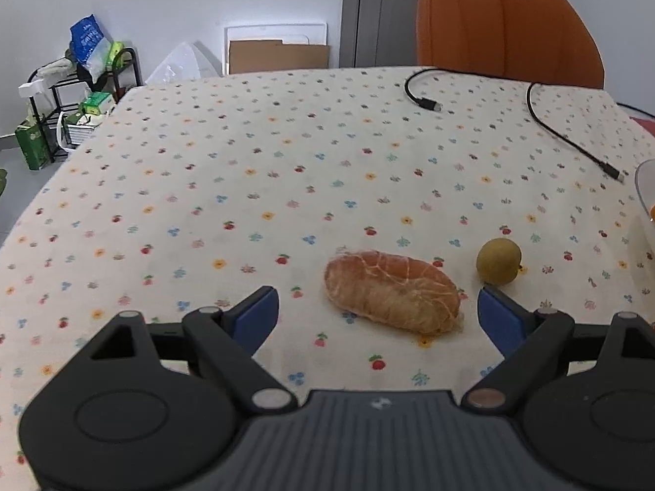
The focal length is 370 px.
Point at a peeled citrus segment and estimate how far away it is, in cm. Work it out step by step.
Position in the image: (393, 292)
Edges: (324, 271), (460, 309)
Size in pixels = sqrt((460 - 324)**2 + (309 - 271)**2) = 141 px
Real size ~ 7.1 cm
Depth = focal length * real size / size in pixels = 370 * 7.1 / 141 = 18.6 cm
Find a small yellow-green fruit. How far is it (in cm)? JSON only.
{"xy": [498, 267], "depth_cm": 19.2}
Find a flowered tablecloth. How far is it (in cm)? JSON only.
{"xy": [285, 181], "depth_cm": 25.7}
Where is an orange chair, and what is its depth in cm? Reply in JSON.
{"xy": [502, 23], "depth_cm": 59.9}
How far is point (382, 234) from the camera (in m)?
0.226
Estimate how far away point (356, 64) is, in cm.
160.7
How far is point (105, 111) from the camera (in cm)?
118.2
